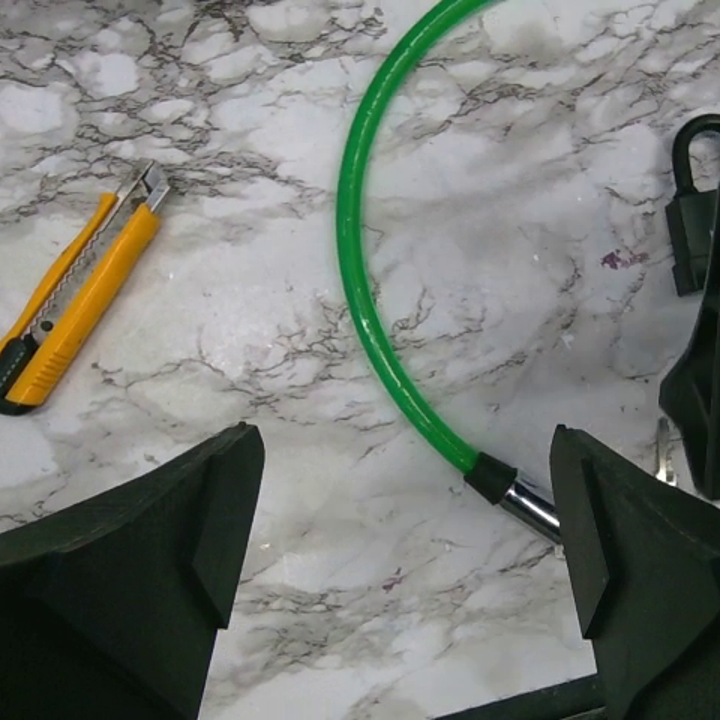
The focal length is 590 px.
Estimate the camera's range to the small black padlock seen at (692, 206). 28.3 centimeters
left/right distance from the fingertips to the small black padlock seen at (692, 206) right 13.3 centimeters
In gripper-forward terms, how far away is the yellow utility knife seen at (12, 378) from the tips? 9.0 centimeters
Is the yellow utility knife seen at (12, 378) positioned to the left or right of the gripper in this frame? left
